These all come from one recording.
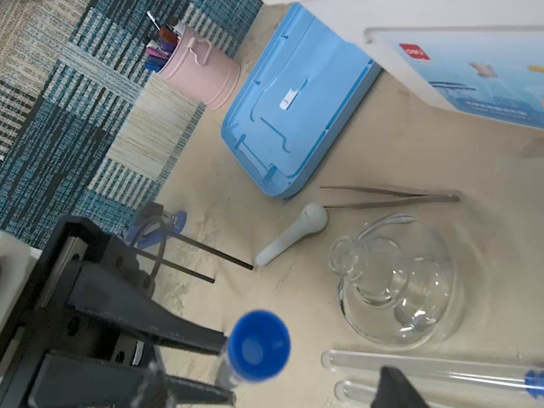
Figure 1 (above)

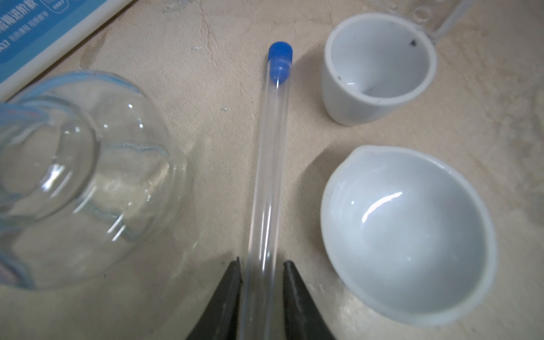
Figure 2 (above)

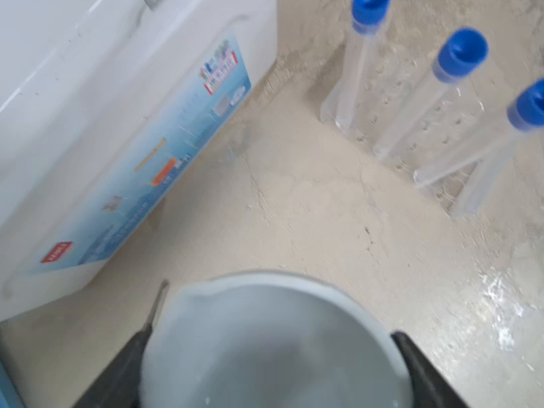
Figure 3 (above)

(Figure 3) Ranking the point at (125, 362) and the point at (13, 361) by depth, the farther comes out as the point at (13, 361).
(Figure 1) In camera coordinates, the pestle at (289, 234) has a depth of 37.3cm.
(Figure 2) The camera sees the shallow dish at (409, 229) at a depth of 8.8cm.
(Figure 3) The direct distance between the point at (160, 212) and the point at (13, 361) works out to 17.4cm.
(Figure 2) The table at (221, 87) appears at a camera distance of 12.9cm.
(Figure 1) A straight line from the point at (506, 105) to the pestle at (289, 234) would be 21.0cm long.
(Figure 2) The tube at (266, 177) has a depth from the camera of 10.8cm.
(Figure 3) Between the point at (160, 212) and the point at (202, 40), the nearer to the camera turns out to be the point at (202, 40).
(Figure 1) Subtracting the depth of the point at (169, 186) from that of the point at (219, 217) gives -18.4cm.
